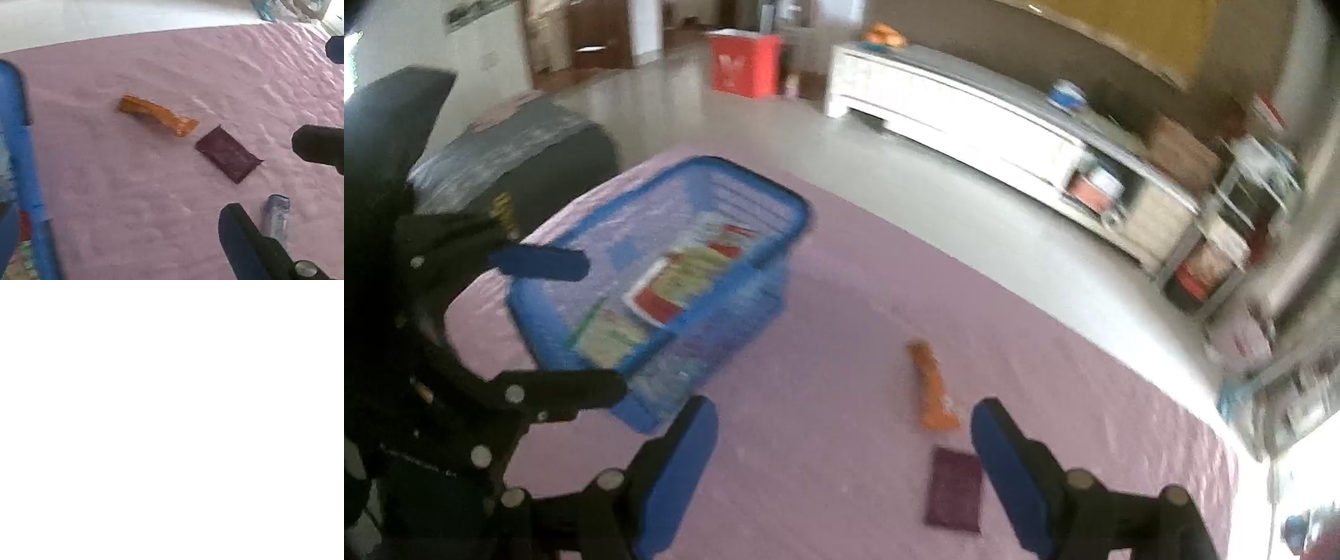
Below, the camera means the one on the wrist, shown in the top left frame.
- Looking at this photo, would you say point column 244, row 3 is nearer to the camera than the dark maroon sachet @ column 229, row 155? Yes or no?
- no
- distance camera point column 336, row 245
Use inches. Use a full sentence.
- The camera is separated from point column 336, row 245 by 13.8 inches.
- Let me check the distance from the dark maroon sachet @ column 229, row 155 to the orange wrapped bar @ column 160, row 112. Use inches. Use a full sentence.
- Measured point to point, the dark maroon sachet @ column 229, row 155 and the orange wrapped bar @ column 160, row 112 are 4.2 inches apart.
- Find the real distance, not the image one, between point column 67, row 185 and point column 114, row 143. Use inches. Use a full sentence.
- Measured point to point, point column 67, row 185 and point column 114, row 143 are 3.1 inches apart.
- What's the distance from my viewpoint to point column 331, row 204 in inches? Use a full sentence.
- The picture puts point column 331, row 204 at a depth of 15.3 inches.
- Range to the orange wrapped bar @ column 160, row 112 in inches? Use a full sentence.
- The camera's distance to the orange wrapped bar @ column 160, row 112 comes out to 15.5 inches.
